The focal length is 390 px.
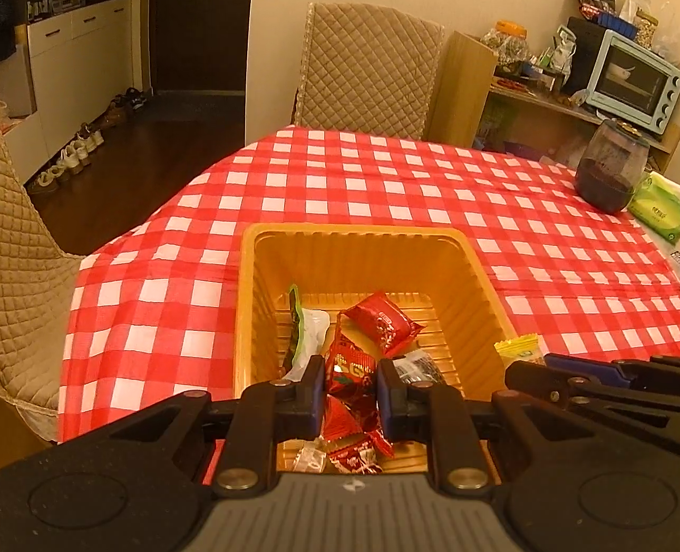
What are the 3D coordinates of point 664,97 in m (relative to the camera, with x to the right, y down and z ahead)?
(1.226, -0.673, 0.984)

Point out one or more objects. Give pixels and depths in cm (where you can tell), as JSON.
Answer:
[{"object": "dark glass jar", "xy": [610, 169]}, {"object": "red-checked tablecloth", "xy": [363, 185], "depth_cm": 54.4}, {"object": "green tissue pack", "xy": [661, 206], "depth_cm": 59.7}]

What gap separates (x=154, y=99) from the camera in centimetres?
264.1

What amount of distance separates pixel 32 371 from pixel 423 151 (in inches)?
34.08

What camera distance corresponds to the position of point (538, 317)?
0.40 m

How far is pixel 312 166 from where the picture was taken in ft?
1.87

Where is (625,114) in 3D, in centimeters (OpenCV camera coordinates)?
(104.1, -59.2, 106.6)

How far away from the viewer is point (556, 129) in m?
1.35

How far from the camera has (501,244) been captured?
19.31 inches

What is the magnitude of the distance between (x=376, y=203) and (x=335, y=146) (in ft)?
0.57

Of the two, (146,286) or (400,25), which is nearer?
(146,286)

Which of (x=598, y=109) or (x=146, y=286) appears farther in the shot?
(x=598, y=109)

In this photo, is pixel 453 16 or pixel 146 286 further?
pixel 453 16

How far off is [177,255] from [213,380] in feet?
0.51

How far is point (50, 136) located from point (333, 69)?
172.6cm

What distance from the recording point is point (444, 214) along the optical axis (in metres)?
0.52

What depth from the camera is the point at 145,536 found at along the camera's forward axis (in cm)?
4.2

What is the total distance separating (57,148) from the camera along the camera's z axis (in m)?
1.75
